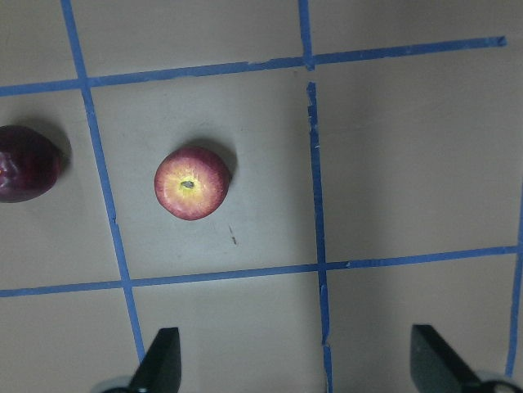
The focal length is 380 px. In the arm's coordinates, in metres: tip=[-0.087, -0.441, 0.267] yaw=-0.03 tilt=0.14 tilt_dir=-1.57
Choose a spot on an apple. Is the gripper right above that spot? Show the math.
Apple: pixel (193, 176)
Spot straight below the gripper: (274, 187)
Offset right in the image ≈ -0.081 m
Offset up in the image ≈ 0.027 m
Image right, in the arm's axes = (cos(yaw), sin(yaw)) = (cos(-0.03), sin(-0.03)) = (1.000, -0.030)
Image up, in the arm's axes = (-sin(yaw), cos(yaw)) = (0.030, 1.000)
Move = offset right · image right + offset up · image up = -0.081 · (1.000, -0.030) + 0.027 · (0.030, 1.000) = (-0.080, 0.029) m
Goal = tip + move = (-0.087, -0.441) + (-0.080, 0.029) = (-0.167, -0.412) m
Length of the move = √((-0.080)² + 0.029²) = 0.085 m
Lined up (within 0.02 m)? 0.085 ≥ 0.02, so no
